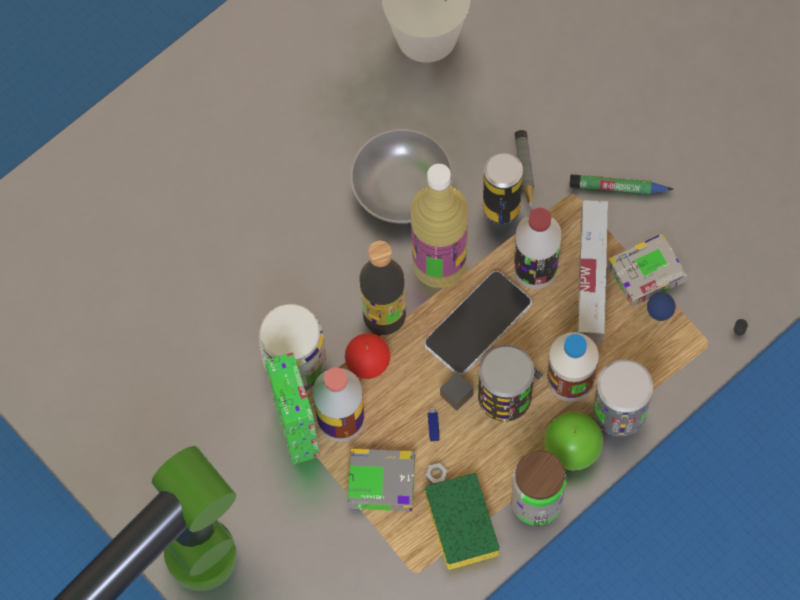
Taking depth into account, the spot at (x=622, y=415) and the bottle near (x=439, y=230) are thirty-five centimetres apart.
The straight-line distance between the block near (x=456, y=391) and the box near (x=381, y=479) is sixteen centimetres.
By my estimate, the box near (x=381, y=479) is three hundred nineteen centimetres from the camera.
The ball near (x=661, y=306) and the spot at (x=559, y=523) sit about thirty-three centimetres from each other.
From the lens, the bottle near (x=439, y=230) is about three hundred fourteen centimetres away.
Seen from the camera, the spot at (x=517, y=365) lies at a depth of three hundred sixteen centimetres.
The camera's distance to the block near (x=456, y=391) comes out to three hundred twenty-three centimetres.
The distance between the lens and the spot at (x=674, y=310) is three hundred twenty-seven centimetres.
